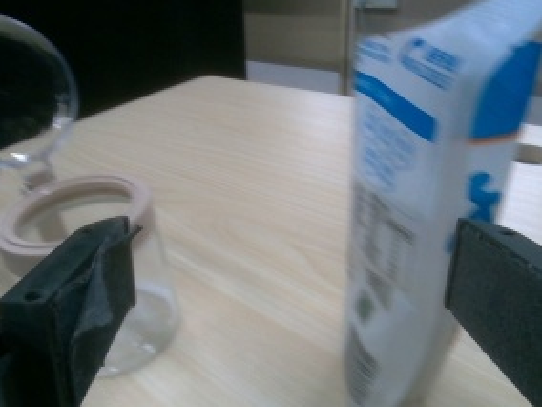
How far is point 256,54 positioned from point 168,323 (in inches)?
75.31

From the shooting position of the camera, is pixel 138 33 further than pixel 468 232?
Yes

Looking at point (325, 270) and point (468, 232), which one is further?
point (325, 270)

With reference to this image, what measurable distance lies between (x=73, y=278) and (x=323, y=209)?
310mm

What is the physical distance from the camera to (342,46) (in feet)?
5.56

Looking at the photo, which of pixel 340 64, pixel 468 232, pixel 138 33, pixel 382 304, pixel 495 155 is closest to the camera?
pixel 468 232

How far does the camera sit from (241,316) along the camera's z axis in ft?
0.88

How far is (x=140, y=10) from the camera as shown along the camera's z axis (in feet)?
3.36

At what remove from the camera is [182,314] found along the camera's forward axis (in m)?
0.27

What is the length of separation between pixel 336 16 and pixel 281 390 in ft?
5.55

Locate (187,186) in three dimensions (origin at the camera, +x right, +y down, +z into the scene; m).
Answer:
(-0.084, -0.017, 0.418)

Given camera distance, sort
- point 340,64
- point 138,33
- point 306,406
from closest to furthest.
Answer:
point 306,406 < point 138,33 < point 340,64

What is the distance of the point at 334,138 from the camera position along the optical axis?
49.8 cm

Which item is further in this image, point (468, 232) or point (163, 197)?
point (163, 197)

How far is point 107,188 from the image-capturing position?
0.783 ft

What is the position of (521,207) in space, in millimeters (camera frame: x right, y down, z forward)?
(209, 3, 354)

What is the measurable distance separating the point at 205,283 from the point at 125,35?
0.91m

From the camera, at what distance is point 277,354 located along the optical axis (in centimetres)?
24.1

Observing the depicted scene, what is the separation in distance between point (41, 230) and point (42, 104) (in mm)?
73

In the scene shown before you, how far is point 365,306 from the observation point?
187 millimetres

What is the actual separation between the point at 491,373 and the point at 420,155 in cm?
15.9

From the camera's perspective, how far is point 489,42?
4.42 inches

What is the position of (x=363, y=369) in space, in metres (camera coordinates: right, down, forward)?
(0.042, 0.075, 0.188)
